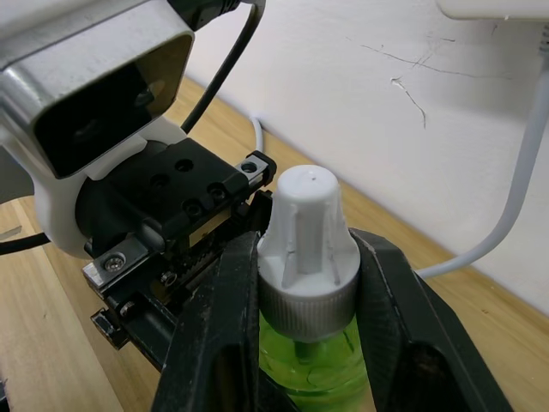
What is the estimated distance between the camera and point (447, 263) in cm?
22.6

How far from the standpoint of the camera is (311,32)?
10.04 inches

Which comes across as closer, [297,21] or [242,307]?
[242,307]

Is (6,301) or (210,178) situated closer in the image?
(210,178)

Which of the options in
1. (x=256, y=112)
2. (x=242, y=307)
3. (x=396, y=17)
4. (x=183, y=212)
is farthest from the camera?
(x=256, y=112)

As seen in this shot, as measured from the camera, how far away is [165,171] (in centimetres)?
11.5

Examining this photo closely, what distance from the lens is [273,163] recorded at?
0.452ft

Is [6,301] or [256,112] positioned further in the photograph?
[256,112]

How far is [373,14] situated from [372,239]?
0.594 ft

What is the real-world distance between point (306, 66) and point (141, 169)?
0.21 meters

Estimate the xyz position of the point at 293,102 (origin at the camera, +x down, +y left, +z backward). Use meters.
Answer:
(-0.098, -0.018, -0.319)

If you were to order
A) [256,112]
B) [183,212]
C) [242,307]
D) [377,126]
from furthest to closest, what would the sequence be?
1. [256,112]
2. [377,126]
3. [183,212]
4. [242,307]

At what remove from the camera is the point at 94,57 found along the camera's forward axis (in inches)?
2.43

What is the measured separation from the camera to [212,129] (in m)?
0.39

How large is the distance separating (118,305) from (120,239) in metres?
0.02

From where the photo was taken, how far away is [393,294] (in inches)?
2.63

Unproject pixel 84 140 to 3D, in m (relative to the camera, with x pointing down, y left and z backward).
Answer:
(-0.015, 0.044, -0.076)

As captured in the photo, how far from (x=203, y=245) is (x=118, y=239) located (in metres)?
0.03

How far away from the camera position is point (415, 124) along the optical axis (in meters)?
0.23

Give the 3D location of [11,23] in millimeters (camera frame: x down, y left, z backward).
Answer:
(-31, 45, -56)

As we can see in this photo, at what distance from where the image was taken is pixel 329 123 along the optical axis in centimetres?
29.6

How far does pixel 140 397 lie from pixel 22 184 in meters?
0.16

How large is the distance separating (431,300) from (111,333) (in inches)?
3.54
